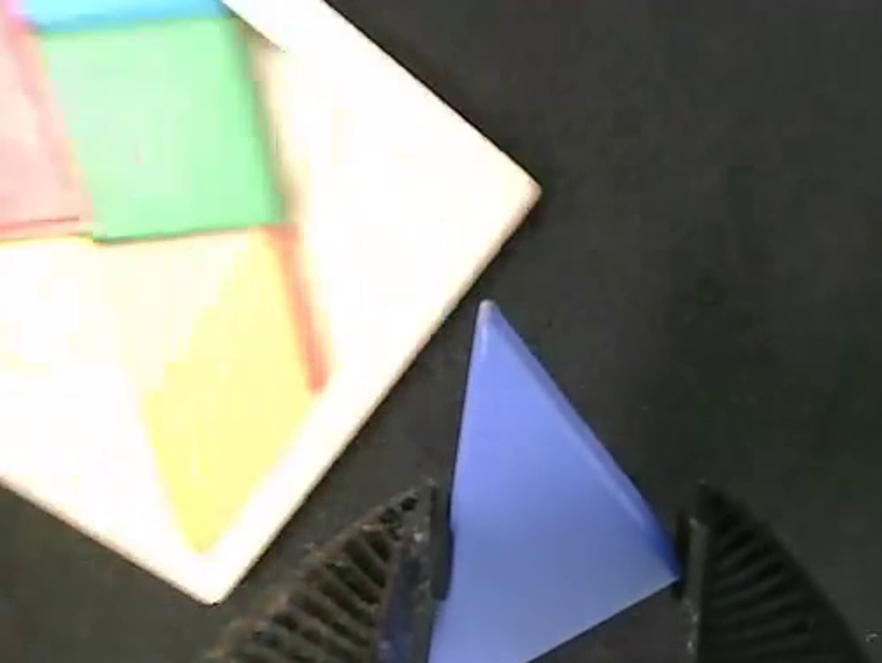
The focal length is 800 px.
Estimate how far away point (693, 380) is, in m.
0.17
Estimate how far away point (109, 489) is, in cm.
17.9
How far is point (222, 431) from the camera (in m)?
0.17
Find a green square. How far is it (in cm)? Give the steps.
Position in the image: (164, 111)
Edge pixels: (74, 146), (260, 107)
Span in pixels = sqrt((260 - 74)^2 + (146 - 107)^2) = 190 px
Real span ≈ 3.7 cm
Depth = focal length * real span / span in pixels = 800 * 3.7 / 190 = 15.6 cm
